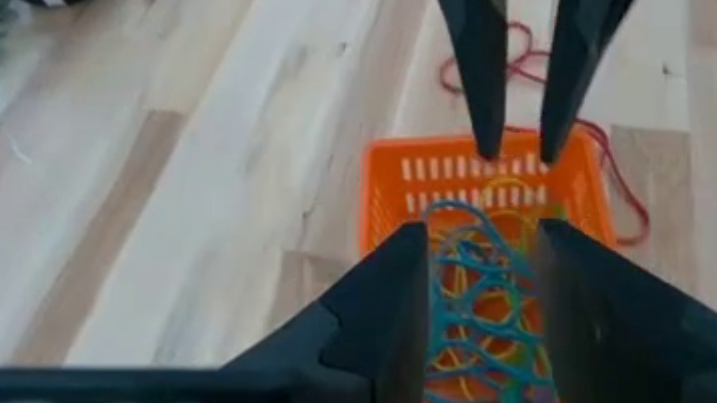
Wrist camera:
Input: Is the bin near x=579, y=187 right of the gripper or left of it?
Output: Right
